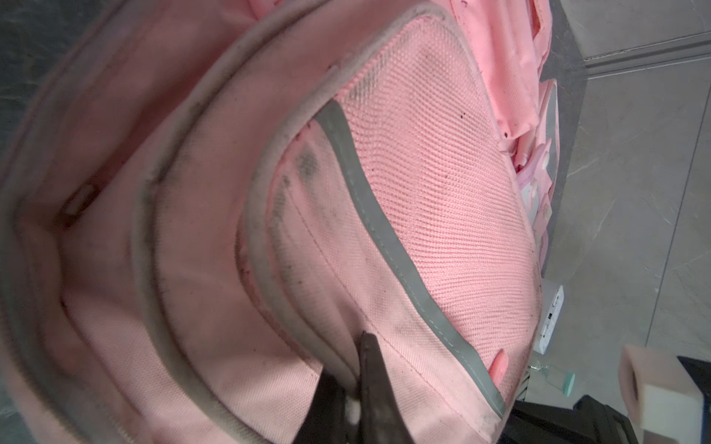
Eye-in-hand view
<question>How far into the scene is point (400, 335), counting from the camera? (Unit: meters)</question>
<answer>0.108 meters</answer>
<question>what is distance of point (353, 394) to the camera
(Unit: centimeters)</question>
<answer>7.5 centimeters</answer>
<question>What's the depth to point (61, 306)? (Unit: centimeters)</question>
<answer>7.8 centimeters</answer>
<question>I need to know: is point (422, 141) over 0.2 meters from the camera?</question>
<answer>No</answer>
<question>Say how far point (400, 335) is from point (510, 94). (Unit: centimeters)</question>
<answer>16.3 centimeters</answer>
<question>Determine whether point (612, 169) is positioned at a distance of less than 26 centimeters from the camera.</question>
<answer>No</answer>
